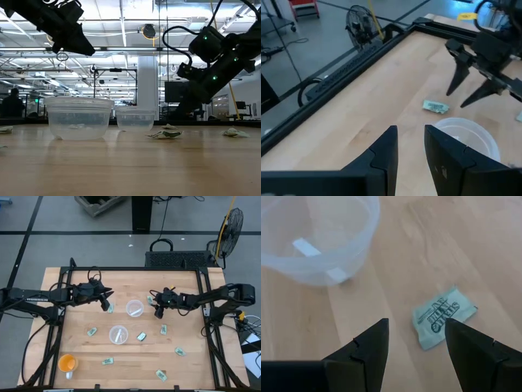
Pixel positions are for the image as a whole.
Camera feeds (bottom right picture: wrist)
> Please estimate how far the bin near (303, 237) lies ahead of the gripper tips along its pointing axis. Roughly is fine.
4 in
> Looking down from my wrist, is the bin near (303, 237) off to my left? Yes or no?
Yes
